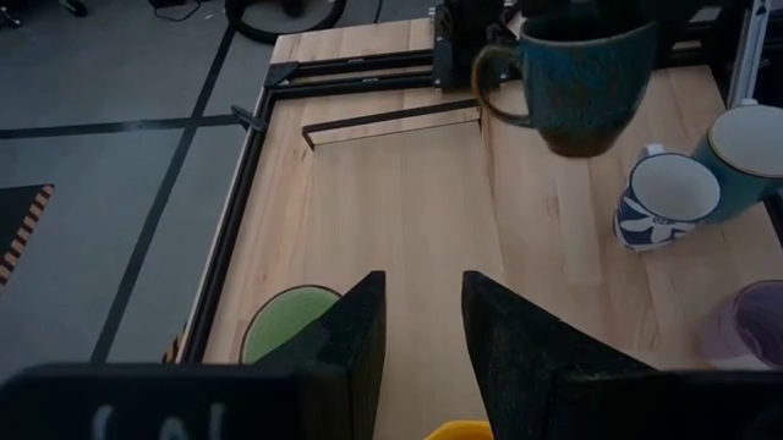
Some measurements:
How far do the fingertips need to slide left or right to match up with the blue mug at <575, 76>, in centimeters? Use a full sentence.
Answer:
Taken left-right from the claw, the blue mug at <575, 76> is located 12.2 centimeters to the right.
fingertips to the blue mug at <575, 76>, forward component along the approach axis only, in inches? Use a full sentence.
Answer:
The approach depth from the fingertips to the blue mug at <575, 76> is about 8.3 inches.
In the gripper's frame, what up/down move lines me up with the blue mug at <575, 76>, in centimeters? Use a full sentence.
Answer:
The gripper's vertical error to the blue mug at <575, 76>, expressed in its own frame, is 5.8 centimeters up.
